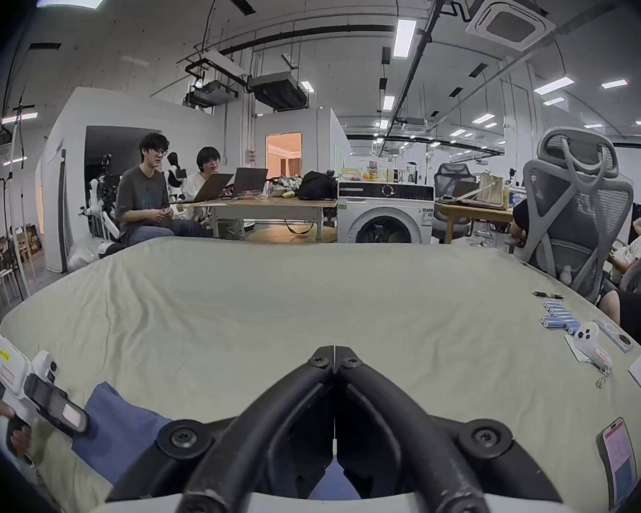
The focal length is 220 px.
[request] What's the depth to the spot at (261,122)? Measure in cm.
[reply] 559.1
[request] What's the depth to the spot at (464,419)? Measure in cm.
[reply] 17.6
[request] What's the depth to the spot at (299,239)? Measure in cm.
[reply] 160.1
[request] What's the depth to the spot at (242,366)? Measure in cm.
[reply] 29.3
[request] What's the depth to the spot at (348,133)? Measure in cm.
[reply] 711.4
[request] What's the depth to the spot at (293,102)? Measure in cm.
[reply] 493.6
